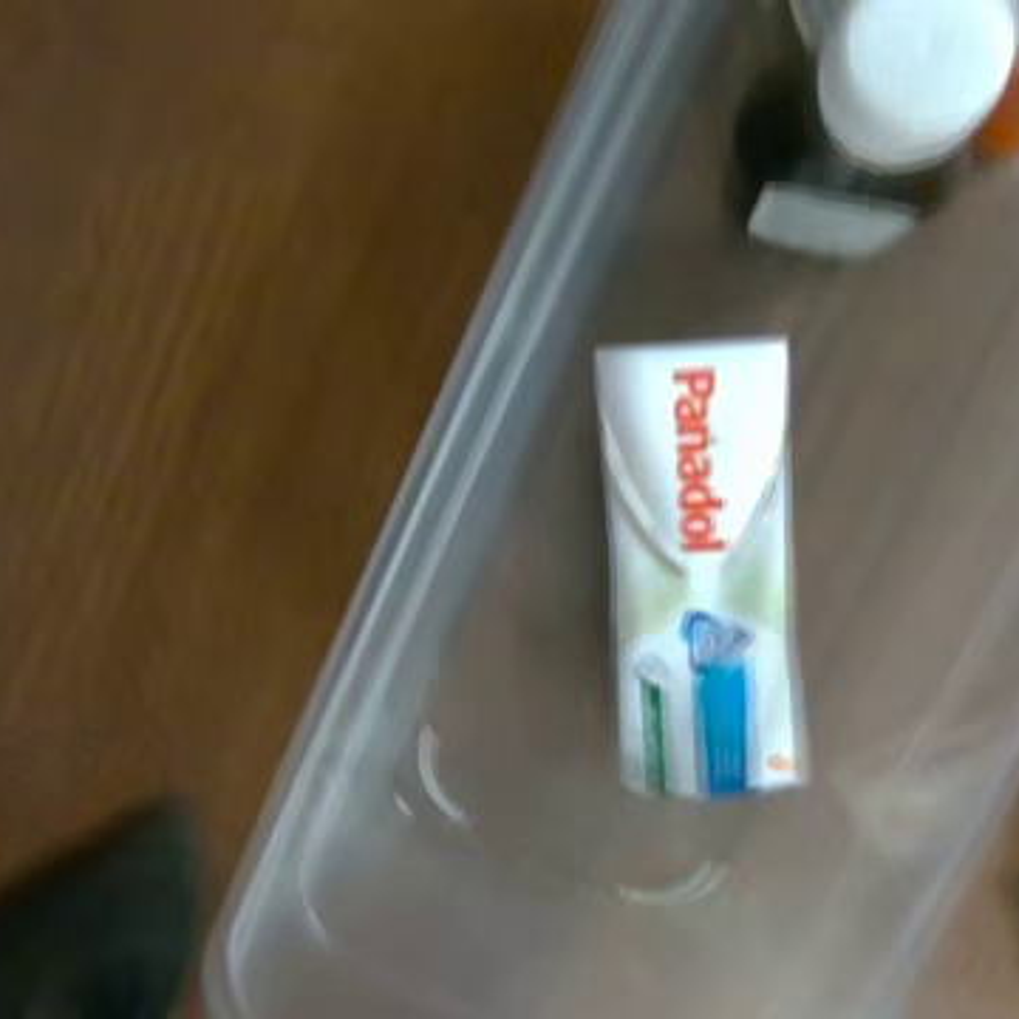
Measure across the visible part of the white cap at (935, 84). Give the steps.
Actual size ~ 3.0 cm
Edge pixels: (819, 84), (1003, 84)
Size in pixels = 1003 - 819 = 184 px
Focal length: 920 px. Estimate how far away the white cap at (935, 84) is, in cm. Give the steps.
Depth = focal length * actual size / size in pixels = 920 * 3.0 / 184 = 15.0 cm
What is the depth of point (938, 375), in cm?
26.9
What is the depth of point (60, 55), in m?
0.267
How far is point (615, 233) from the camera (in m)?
0.267
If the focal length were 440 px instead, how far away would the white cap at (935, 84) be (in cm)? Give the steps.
Depth = focal length * actual size / size in pixels = 440 * 3.0 / 184 = 7.2 cm
